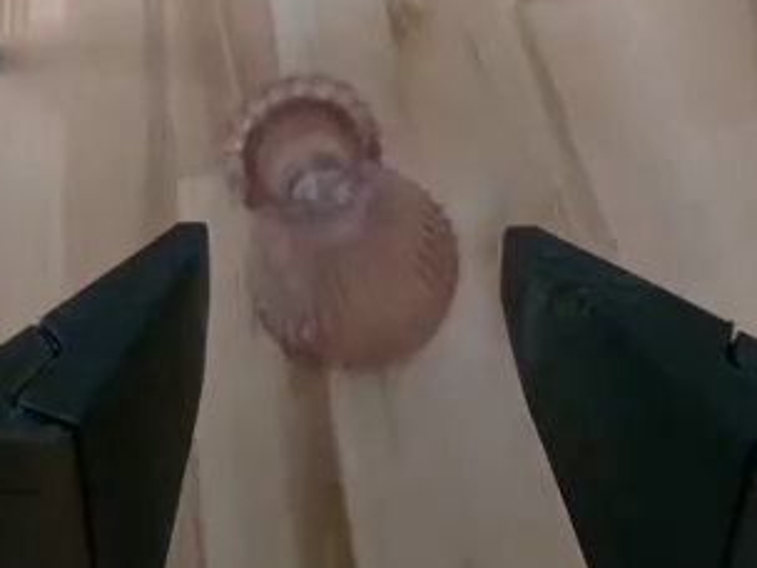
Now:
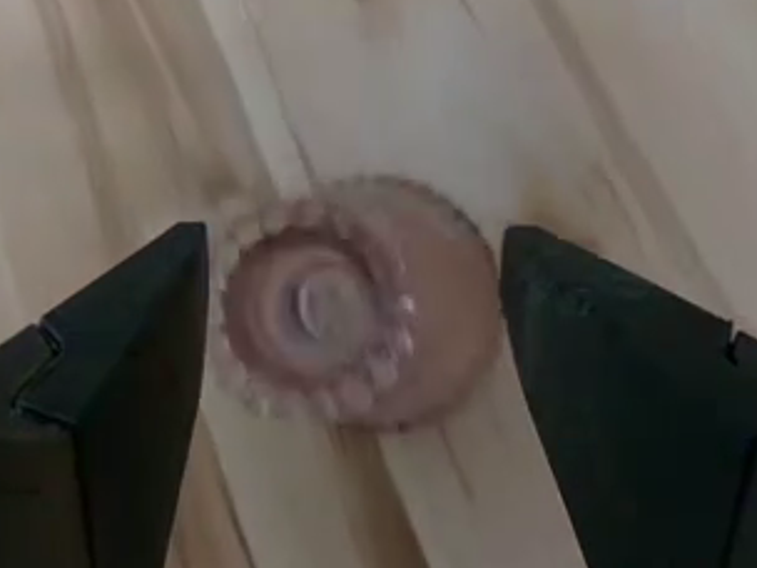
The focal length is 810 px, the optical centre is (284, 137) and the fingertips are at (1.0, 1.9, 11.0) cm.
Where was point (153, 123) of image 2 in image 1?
[210, 109]
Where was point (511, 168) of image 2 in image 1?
[488, 183]
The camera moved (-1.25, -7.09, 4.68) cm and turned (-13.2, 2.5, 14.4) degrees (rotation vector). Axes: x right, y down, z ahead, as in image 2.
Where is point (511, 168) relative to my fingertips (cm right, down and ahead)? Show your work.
Match in image 1: (488, 183)
Lens distortion: small
Corrected for the turn = (488, 183) rotated by (13.2, -2.5, -14.4) degrees = (436, -51)
Shift in y = -51 − 168 = -219 px
Pixels from centre = -51 − 137 = -188 px
Depth = (focal length × move down − pixels from centre × move ahead) ÷ shift = (810 × (-7.09) − (-188) × 4.68) ÷ (-219) = (-5742.9 − (-879.84)) ÷ (-219) = -4863.06 ÷ (-219) = 22.2 cm
Right of the camera = (x − centre x) × depth ÷ focal length = (511 − 284) × 22.2 ÷ 810 = 6.2 cm
Down from the camera = (y − centre y) × depth ÷ focal length = (168 − 137) × 22.2 ÷ 810 = 0.8 cm
From the fingertips = (right, down, depth) − fingertips = (6.2, 0.8, 22.2) − (1.0, 1.9, 11.0) = (5.2, -1.1, 11.2) cm
Would closing now pinch that exact spot? no
